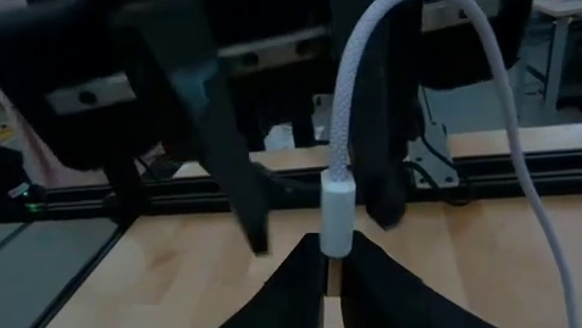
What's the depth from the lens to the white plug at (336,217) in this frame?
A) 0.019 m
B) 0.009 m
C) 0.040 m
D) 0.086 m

D) 0.086 m

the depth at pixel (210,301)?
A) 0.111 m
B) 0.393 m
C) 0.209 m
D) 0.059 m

B) 0.393 m

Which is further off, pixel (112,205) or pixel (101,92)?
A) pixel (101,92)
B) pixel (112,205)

B) pixel (112,205)

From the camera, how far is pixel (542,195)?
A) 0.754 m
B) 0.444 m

B) 0.444 m

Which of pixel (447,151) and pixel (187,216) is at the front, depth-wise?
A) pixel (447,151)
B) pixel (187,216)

A) pixel (447,151)

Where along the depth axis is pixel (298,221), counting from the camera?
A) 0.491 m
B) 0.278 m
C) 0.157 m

A) 0.491 m

